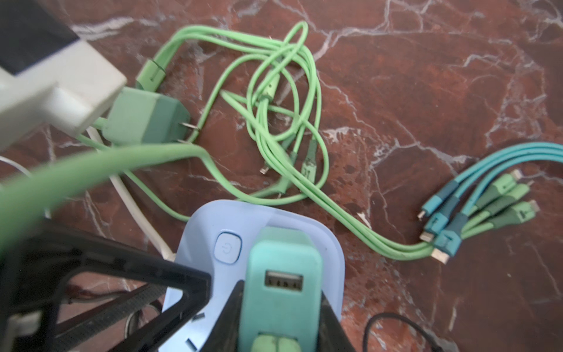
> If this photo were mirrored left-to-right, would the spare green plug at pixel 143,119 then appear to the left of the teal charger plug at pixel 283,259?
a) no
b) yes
a) no
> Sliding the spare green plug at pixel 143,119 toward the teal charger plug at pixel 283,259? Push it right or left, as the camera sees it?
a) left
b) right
b) right
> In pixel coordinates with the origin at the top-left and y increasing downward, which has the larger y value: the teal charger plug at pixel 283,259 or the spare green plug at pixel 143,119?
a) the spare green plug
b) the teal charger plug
b) the teal charger plug
